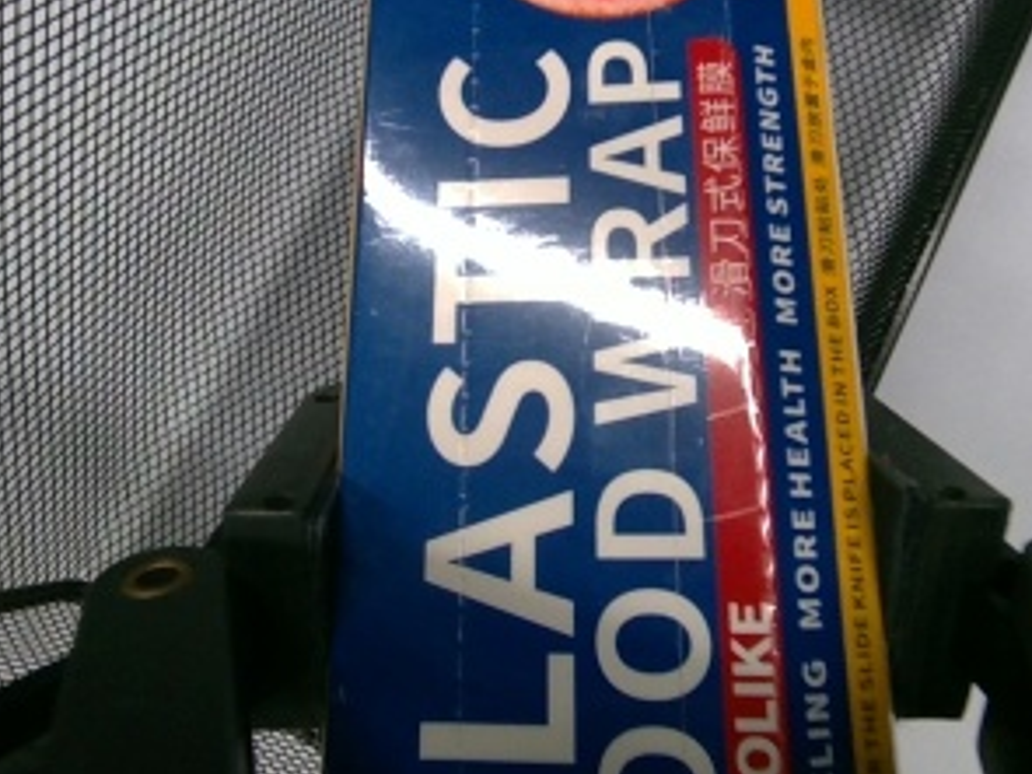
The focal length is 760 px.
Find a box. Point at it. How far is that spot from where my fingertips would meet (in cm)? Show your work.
Where the fingertips would meet: at (576, 418), depth ≈ 11.2 cm
Box: at (606, 635), depth ≈ 7.5 cm
Forward = object depth - fingertip depth = 7.5 - 11.2 = -3.7 cm
Right of the fingertips ≈ 0.0 cm
Down from the fingertips ≈ 1.9 cm
Total distance = √(forward² + right² + down²) = √((-3.7)² + 0.0² + 1.9²) = 4.2 cm
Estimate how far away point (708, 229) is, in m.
0.08
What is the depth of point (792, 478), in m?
0.08
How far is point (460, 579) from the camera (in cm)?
7.7
